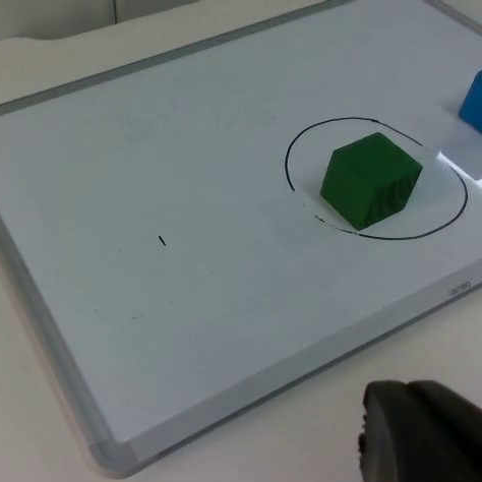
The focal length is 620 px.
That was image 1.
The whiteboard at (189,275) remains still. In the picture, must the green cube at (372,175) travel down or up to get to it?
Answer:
down
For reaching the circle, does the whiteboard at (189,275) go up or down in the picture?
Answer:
up
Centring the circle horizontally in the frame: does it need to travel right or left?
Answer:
left
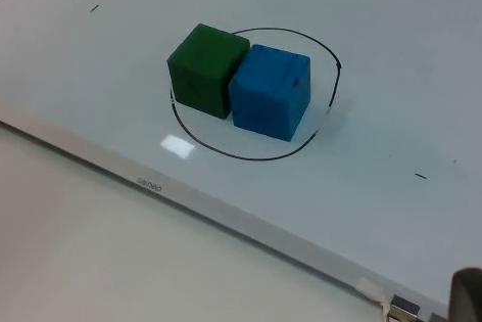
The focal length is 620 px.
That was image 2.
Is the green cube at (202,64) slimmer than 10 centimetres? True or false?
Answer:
true
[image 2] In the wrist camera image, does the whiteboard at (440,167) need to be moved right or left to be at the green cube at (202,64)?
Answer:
left
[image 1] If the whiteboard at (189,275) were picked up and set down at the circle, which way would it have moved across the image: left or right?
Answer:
right
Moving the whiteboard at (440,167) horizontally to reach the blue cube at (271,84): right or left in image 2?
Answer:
left
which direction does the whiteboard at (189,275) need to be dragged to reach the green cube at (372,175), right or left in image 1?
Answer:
right
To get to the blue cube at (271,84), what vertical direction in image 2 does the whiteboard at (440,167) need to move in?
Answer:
up
